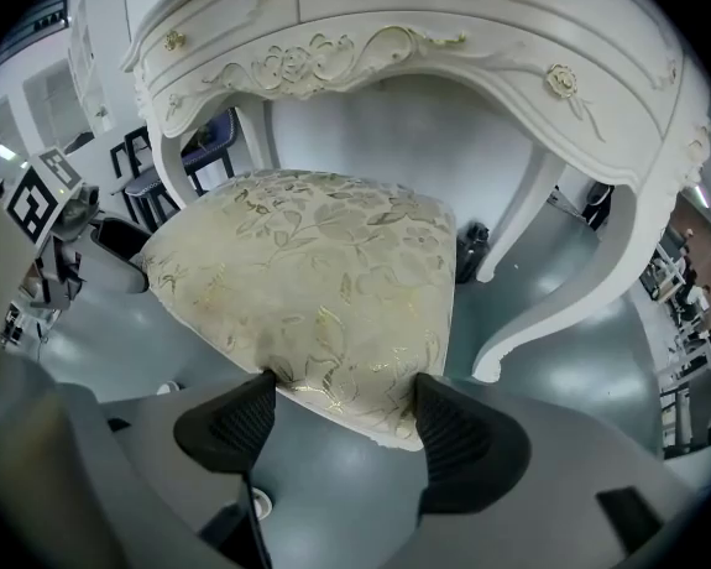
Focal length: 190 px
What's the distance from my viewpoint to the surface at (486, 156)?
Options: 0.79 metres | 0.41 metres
0.41 metres
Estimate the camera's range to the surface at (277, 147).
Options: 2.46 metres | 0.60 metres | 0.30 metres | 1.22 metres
0.60 metres
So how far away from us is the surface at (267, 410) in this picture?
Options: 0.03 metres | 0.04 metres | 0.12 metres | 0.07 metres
0.07 metres
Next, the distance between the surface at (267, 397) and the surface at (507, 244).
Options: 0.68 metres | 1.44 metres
0.68 metres
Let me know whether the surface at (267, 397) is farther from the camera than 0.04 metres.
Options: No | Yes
Yes
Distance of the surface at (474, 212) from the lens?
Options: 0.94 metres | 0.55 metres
0.55 metres
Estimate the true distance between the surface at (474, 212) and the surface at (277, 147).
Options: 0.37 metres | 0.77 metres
0.77 metres
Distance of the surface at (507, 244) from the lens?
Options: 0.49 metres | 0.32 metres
0.49 metres
